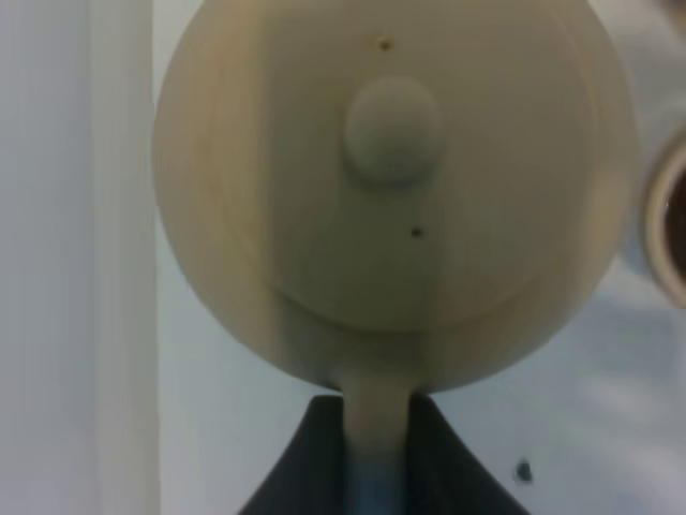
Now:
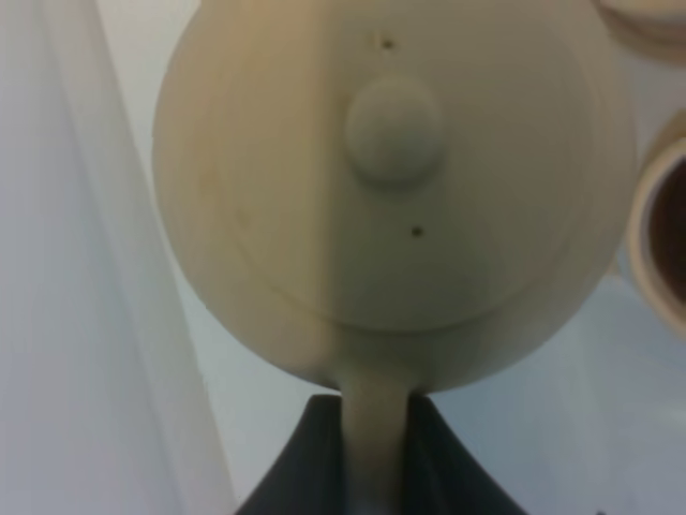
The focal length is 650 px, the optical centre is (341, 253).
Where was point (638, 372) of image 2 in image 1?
[601, 332]
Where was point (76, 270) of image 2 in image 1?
[48, 101]
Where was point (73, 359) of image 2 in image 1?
[19, 191]
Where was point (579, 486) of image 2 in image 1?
[508, 426]
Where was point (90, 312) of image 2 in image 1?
[50, 149]
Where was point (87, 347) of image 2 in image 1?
[37, 183]
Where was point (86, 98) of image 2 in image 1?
out of view
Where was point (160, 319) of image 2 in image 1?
[122, 179]
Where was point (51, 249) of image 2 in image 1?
[30, 70]
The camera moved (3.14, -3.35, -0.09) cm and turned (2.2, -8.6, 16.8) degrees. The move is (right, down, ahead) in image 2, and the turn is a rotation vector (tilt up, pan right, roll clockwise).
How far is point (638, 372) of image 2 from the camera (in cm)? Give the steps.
In image 1: (601, 332)
Lens distortion: small
Without the rotation = (601, 332) rotated by (-2.2, 8.6, -16.8) degrees = (739, 264)
Shift in y = 264 − 372 = -108 px
Pixels from centre = 264 − 253 = 11 px
Depth = (focal length × move down − pixels from centre × move ahead) / shift = (650 × (-3.35) − 11 × (-0.09)) / (-108) = (-2177.5 − (-0.99)) / (-108) = -2176.51 / (-108) = 20.2 cm
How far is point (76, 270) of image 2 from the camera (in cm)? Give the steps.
In image 1: (48, 101)
Lens distortion: small
Without the rotation = (48, 101) rotated by (-2.2, 8.6, -16.8) degrees = (134, 206)
Shift in y = 206 − 270 = -64 px
Pixels from centre = 206 − 253 = -47 px
Depth = (focal length × move down − pixels from centre × move ahead) / shift = (650 × (-3.35) − (-47) × (-0.09)) / (-64) = (-2177.5 − 4.23) / (-64) = -2181.73 / (-64) = 34.1 cm
